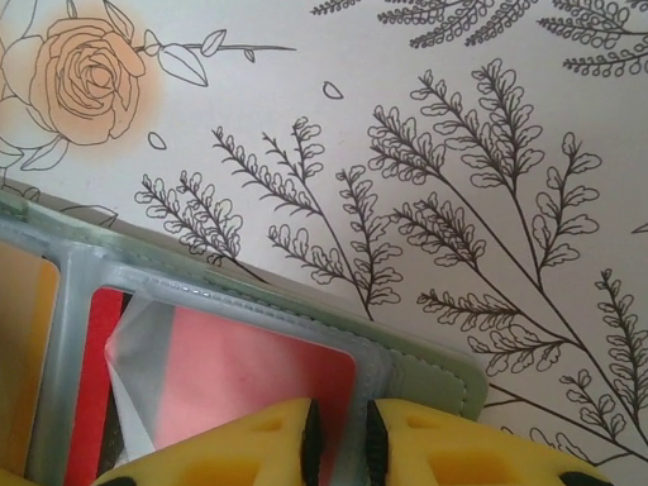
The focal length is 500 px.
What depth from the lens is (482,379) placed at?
3.56 inches

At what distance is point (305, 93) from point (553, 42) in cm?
4.3

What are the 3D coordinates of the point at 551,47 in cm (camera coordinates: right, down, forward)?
(3.7, -3.2, 7.9)

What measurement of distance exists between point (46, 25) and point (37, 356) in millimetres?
70

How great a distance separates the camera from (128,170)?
4.06 inches

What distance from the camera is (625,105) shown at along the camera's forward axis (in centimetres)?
7.7

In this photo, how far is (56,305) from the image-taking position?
10.4cm

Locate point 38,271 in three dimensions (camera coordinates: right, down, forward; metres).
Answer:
(-0.060, 0.006, 0.104)

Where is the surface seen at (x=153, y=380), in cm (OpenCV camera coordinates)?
(-3.4, 2.7, 9.9)

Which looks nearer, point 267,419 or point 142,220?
point 267,419

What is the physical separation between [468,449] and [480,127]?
5.2cm

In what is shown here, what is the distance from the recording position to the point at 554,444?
8.9 cm

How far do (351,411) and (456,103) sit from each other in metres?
0.059

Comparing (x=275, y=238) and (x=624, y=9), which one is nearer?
(x=624, y=9)

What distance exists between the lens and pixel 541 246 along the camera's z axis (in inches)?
3.31

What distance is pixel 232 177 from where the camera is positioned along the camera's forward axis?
0.097 metres

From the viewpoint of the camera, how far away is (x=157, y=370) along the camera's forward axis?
0.099 metres

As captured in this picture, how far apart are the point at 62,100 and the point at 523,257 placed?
0.321 ft

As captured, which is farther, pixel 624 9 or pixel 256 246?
pixel 256 246

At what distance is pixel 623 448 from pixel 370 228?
0.059 metres

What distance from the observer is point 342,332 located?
3.67 inches
